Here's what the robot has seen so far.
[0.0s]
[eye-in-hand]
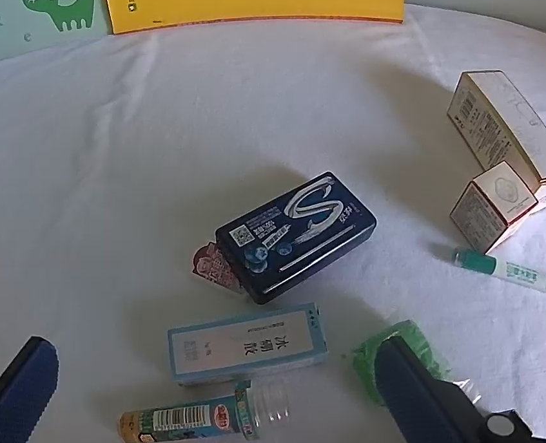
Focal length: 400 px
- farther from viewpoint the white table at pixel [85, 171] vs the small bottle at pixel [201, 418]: the white table
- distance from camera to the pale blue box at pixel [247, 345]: 200 mm
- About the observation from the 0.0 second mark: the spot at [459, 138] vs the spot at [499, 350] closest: the spot at [499, 350]
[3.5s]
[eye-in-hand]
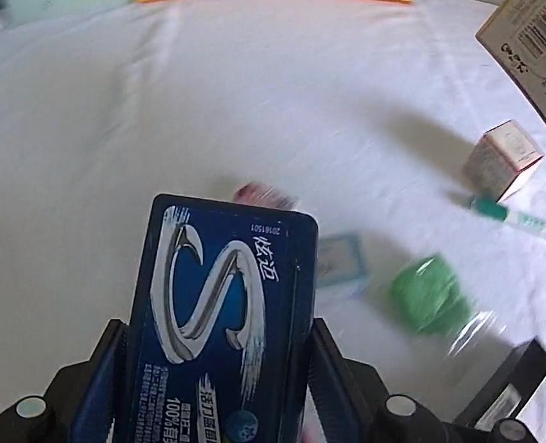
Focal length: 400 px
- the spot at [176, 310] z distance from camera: 108 mm
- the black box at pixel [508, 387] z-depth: 188 mm
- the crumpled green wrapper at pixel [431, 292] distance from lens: 229 mm
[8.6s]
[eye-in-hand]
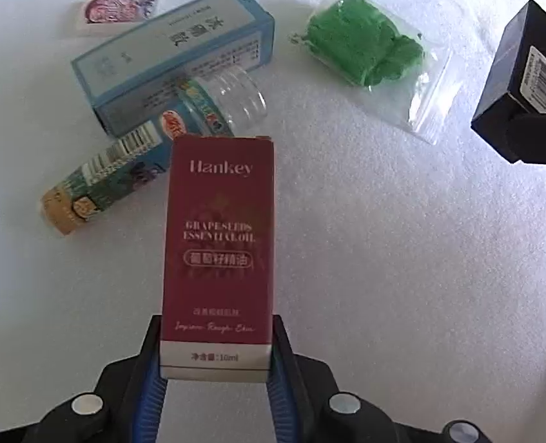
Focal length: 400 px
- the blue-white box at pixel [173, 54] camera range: 150 mm
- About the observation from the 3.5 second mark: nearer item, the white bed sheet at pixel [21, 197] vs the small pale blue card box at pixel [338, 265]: the small pale blue card box
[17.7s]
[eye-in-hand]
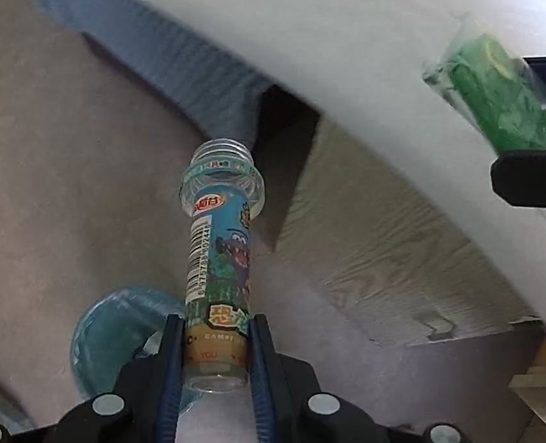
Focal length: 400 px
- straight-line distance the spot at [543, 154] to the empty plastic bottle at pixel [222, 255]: 95 mm
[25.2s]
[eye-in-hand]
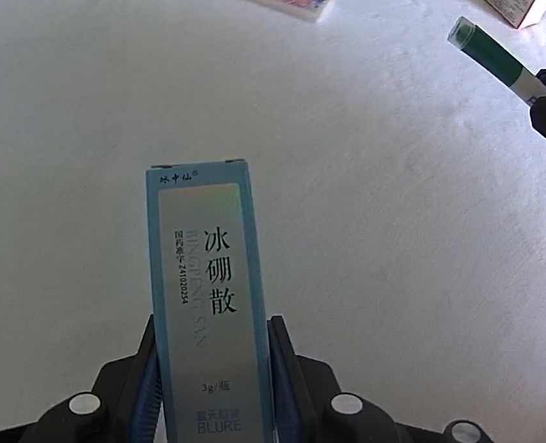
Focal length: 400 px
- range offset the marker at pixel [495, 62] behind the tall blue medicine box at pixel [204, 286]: 25 mm
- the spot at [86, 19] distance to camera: 220 mm
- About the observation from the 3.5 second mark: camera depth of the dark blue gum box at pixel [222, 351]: 105 mm
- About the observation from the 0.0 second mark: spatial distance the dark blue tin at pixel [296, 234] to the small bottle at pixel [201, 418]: 120 mm
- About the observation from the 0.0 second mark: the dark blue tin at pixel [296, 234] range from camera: 242 mm
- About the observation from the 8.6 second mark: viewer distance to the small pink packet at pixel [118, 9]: 181 mm
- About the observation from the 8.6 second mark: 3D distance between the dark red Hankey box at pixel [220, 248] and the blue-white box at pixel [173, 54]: 92 mm
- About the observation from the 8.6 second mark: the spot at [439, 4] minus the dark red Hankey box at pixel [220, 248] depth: 102 mm
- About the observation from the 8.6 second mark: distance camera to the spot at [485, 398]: 150 mm
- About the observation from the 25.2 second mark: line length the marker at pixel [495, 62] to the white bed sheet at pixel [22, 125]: 235 mm
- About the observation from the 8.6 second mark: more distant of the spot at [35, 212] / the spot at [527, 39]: the spot at [35, 212]
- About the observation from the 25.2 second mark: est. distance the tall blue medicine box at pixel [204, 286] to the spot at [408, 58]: 196 mm
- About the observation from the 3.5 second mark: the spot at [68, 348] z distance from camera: 214 mm
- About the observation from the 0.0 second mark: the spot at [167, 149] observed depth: 298 mm
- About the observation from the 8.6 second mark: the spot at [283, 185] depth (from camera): 165 mm
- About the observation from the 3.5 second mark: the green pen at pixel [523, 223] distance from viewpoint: 273 mm
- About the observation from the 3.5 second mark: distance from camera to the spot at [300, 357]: 107 mm
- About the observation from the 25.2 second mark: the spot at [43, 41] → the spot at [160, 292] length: 218 mm
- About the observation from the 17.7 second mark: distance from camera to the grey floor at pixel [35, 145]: 919 mm
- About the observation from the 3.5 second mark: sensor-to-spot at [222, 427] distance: 96 mm
